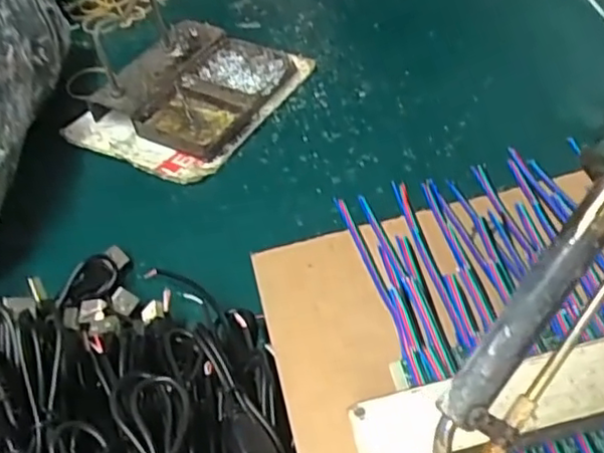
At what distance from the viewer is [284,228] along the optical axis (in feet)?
1.25

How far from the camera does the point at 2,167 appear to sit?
380mm

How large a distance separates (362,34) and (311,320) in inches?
11.62

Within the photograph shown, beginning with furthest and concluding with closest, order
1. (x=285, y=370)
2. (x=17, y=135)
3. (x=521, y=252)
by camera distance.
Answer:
1. (x=17, y=135)
2. (x=521, y=252)
3. (x=285, y=370)

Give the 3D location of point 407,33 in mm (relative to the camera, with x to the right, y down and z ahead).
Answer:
(82, -150, 510)

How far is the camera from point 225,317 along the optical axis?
0.33 metres

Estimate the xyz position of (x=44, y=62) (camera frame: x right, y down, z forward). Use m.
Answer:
(-0.178, -0.113, 0.459)

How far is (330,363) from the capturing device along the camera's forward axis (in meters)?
0.28

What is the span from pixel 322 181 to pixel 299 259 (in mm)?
98

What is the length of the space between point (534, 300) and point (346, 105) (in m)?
0.30

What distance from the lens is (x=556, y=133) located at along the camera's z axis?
1.315ft

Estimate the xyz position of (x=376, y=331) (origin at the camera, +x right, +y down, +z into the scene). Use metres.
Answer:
(0.033, 0.046, 0.283)

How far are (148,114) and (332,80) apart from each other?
0.13 metres

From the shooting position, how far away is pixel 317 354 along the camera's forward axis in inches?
11.13

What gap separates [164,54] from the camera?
0.48 metres

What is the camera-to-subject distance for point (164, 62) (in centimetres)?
47.4

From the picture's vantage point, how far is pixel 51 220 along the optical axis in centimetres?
43.0

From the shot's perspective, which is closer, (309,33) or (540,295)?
(540,295)

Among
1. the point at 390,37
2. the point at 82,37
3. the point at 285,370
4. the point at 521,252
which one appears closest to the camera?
the point at 285,370

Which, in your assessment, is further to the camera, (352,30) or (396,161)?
(352,30)

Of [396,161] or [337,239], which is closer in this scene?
[337,239]

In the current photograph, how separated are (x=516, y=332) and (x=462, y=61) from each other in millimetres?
335

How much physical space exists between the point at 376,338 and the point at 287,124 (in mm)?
210
